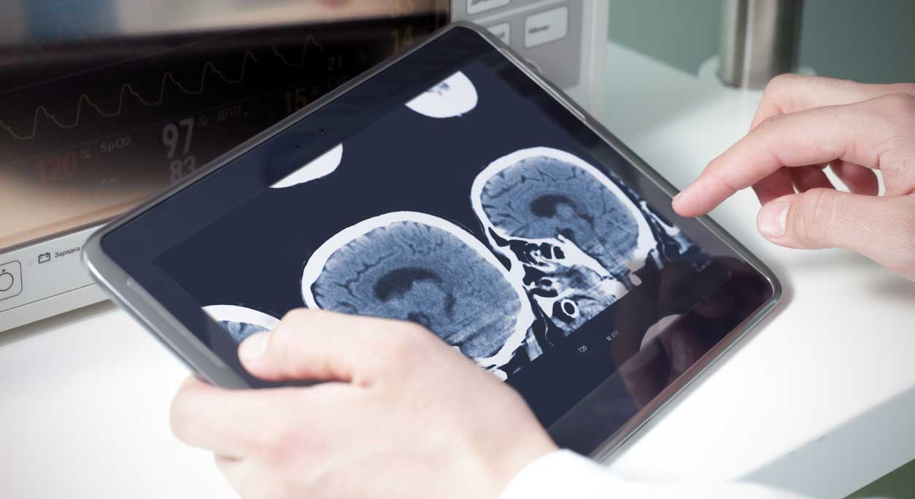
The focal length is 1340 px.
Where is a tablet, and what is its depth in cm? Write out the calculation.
Location: (451, 239)
Opposite edges: (105, 228), (775, 283)
Apparent size = sqrt((775 - 105)**2 + (283 - 228)**2) = 672 px
Real size ~ 28.0 cm
Depth = focal length * real size / apparent size = 1340 * 28.0 / 672 = 55.8 cm
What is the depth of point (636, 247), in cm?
58.6
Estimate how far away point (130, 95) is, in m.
0.567
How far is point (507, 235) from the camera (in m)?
0.573
